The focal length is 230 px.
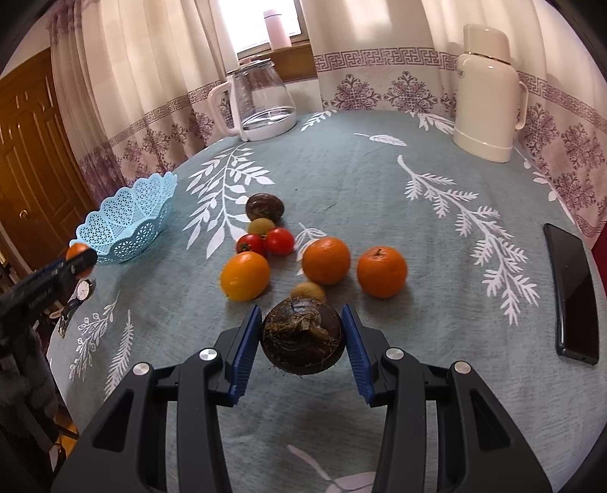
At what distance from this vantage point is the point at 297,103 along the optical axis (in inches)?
25.40

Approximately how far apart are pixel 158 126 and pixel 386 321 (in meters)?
1.022

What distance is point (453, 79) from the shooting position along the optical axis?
387 mm

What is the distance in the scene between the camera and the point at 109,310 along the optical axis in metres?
0.216

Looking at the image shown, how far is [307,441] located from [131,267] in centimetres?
30.1

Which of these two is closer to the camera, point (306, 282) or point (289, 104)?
point (306, 282)

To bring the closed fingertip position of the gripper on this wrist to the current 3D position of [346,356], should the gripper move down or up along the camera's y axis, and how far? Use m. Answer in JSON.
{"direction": "down", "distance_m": 0.034}

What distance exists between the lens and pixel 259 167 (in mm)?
377

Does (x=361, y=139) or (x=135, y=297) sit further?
(x=361, y=139)

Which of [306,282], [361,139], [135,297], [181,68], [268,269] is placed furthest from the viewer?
[181,68]

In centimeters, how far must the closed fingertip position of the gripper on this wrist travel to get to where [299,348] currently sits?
3.2

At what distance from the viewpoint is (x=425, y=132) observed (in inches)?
14.82

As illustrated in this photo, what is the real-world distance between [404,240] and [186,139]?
0.881 meters

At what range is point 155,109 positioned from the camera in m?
0.672

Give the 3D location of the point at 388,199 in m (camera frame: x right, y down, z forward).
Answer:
(0.099, -0.058, 0.251)

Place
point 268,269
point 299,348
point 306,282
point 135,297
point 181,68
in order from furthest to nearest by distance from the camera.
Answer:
point 181,68 → point 135,297 → point 268,269 → point 306,282 → point 299,348

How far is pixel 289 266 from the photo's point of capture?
0.214 metres

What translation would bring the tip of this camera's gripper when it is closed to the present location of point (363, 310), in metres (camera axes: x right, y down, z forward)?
(0.046, 0.009, 0.039)

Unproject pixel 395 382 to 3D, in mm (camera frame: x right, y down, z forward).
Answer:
(31, 44, 65)

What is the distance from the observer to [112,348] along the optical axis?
176 millimetres

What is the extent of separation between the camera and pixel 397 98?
494mm

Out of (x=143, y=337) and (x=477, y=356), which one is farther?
(x=143, y=337)

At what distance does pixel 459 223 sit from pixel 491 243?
0.138 feet

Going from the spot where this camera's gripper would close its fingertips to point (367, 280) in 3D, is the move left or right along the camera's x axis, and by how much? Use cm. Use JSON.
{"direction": "right", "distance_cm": 4.6}

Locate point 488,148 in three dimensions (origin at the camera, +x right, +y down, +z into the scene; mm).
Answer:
(316, -171, 272)

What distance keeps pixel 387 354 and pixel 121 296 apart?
30.3 centimetres

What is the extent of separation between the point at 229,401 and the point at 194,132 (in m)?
0.953
